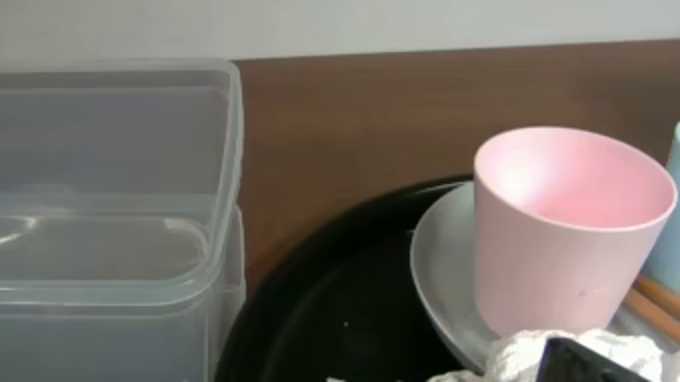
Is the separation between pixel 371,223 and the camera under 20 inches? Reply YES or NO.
YES

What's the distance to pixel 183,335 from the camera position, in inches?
I'd estimate 9.1 inches.

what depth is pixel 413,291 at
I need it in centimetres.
It's roughly 36.0 centimetres from the lens.

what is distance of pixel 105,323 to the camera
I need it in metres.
It's 0.217 metres away.

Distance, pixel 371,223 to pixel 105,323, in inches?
I'd say 7.9 inches.

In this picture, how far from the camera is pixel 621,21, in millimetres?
I'd estimate 668 millimetres.

